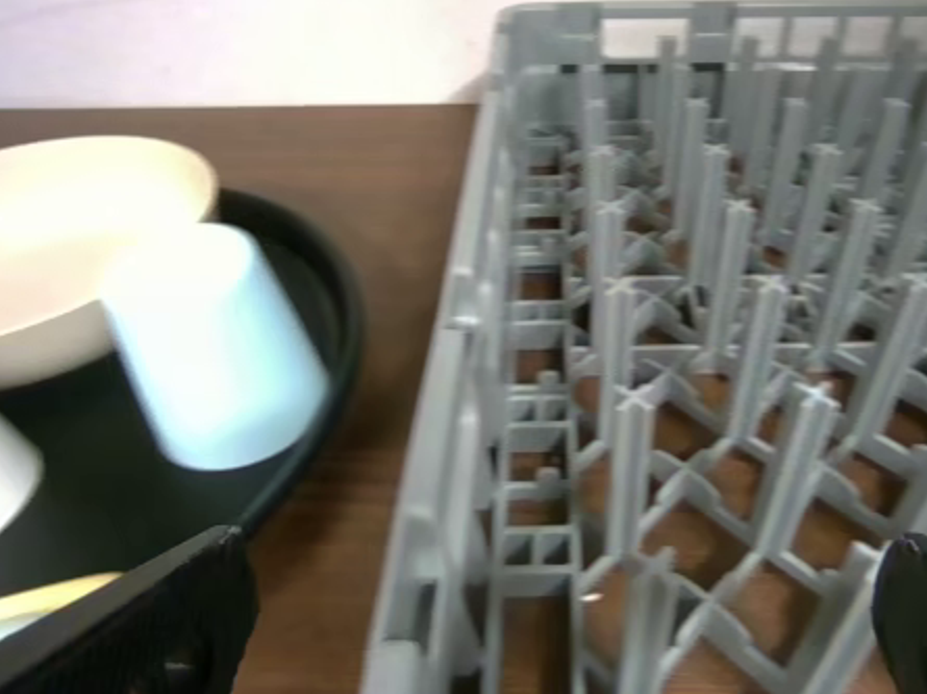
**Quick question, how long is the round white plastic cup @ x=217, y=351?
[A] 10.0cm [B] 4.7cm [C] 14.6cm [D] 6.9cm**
[A]

